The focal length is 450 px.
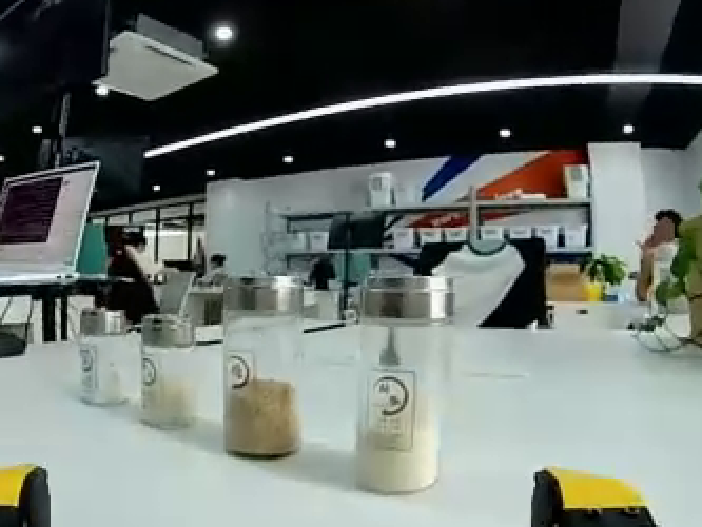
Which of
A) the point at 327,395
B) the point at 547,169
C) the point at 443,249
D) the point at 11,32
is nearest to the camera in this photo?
the point at 327,395

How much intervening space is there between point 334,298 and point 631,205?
3.522m

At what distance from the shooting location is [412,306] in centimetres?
23.0

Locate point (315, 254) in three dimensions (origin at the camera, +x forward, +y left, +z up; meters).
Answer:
(5.760, 0.462, 0.124)

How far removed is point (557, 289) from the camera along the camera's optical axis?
2.841 metres

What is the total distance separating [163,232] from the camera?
5631 mm

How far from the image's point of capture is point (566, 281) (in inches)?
111.09

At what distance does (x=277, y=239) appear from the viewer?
229.11 inches

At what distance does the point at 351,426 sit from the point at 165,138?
5.470 metres

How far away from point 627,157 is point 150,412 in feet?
18.039

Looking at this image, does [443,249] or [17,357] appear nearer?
[17,357]

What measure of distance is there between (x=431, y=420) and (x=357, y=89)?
465.8 cm

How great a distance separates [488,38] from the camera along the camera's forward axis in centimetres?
341.6

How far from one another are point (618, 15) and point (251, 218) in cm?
493.6

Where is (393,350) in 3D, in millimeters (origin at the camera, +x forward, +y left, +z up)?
(229, -22, -45)

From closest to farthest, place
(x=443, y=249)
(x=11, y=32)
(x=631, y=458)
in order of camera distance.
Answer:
1. (x=631, y=458)
2. (x=11, y=32)
3. (x=443, y=249)

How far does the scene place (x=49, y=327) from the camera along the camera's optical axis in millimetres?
838

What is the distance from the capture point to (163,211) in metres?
5.667

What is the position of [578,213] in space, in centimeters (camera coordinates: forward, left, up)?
(458.4, -260.4, 56.7)

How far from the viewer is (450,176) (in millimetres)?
5466

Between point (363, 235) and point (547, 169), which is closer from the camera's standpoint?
point (363, 235)

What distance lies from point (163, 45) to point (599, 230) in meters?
4.587

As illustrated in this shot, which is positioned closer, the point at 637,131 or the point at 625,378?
the point at 625,378
